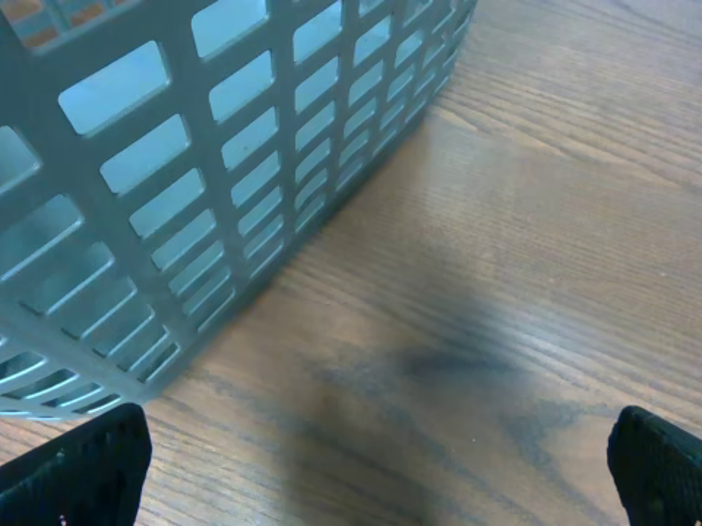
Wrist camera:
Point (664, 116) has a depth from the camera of 37.6 centimetres.
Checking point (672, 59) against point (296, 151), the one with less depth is point (296, 151).
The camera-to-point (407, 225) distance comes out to 31.2 centimetres.
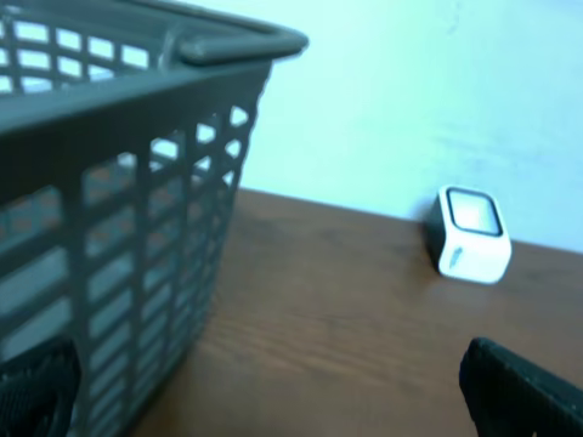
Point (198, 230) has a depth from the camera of 22.8 centimetres.
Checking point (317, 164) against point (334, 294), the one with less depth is point (334, 294).
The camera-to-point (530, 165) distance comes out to 61.9 centimetres.
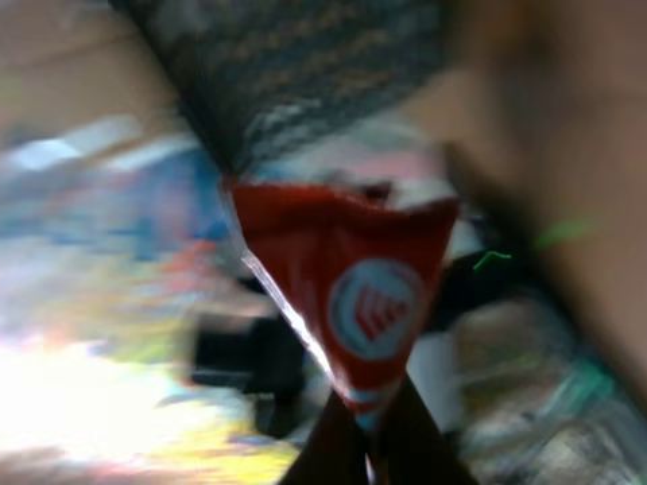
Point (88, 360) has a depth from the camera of 111.1 centimetres.
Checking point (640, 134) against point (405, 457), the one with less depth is point (405, 457).
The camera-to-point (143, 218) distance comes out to 100.4 centimetres.
